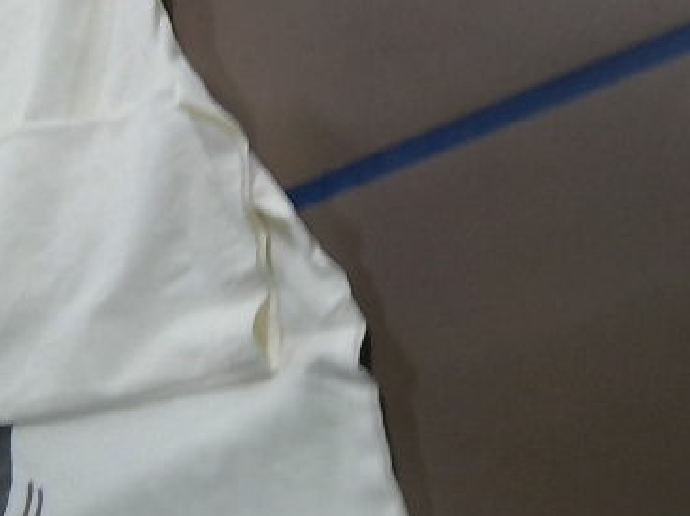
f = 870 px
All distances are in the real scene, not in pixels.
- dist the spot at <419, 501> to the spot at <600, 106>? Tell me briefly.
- About 15 cm, straight-line.
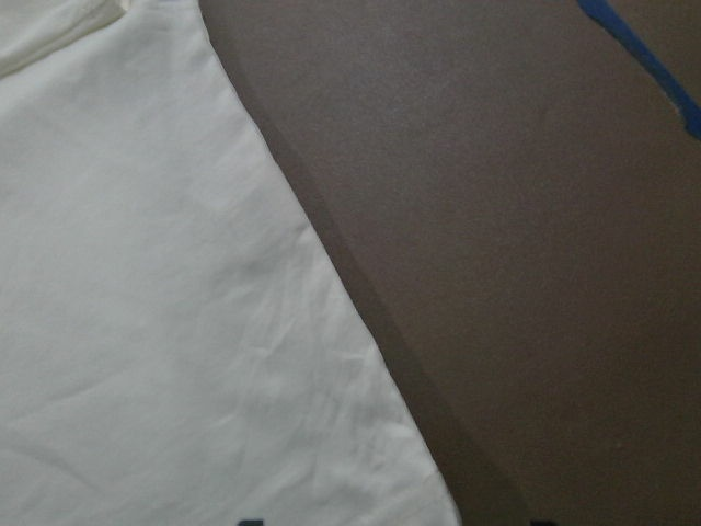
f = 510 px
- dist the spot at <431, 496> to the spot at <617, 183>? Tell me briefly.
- About 13 cm, straight-line.
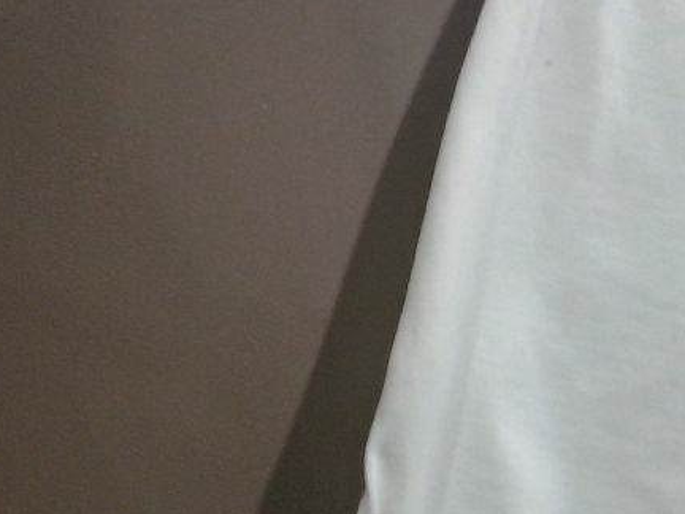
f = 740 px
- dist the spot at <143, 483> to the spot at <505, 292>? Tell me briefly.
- About 10 cm, straight-line.
